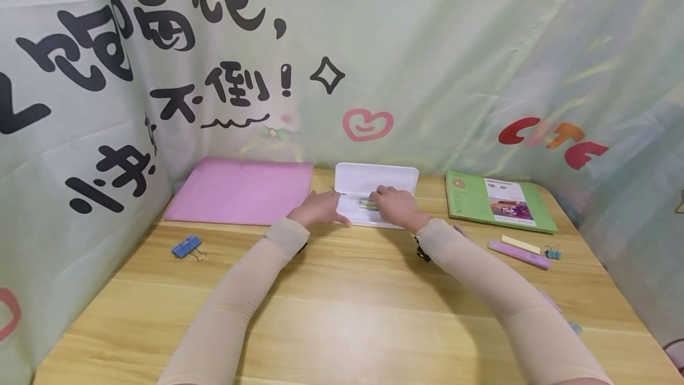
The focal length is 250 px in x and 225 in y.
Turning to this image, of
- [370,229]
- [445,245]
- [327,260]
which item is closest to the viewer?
[445,245]

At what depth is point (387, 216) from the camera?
1.744 feet

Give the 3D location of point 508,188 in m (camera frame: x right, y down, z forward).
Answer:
(0.454, -0.013, 0.664)

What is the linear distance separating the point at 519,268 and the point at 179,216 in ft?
2.52

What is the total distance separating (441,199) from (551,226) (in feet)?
0.80

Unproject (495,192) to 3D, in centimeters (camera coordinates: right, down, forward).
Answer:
(41.4, 0.0, 65.6)

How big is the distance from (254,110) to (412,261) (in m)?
0.52

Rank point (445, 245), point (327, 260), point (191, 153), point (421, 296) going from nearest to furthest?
point (445, 245)
point (421, 296)
point (327, 260)
point (191, 153)

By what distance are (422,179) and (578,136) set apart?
360mm

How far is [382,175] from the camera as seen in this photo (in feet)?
1.98

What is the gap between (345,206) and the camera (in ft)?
2.04

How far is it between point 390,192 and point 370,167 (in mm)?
91

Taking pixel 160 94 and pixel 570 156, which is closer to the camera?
pixel 160 94

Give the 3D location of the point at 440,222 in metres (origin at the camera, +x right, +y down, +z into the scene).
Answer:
(0.184, 0.060, 0.448)

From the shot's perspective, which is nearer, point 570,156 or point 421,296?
point 421,296

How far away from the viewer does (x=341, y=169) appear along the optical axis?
2.017 feet

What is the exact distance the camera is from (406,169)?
0.60 metres

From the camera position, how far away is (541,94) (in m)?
0.51

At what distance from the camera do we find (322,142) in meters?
0.66

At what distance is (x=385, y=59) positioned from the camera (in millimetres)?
479

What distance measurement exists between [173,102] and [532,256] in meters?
0.83

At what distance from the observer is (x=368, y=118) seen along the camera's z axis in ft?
1.92
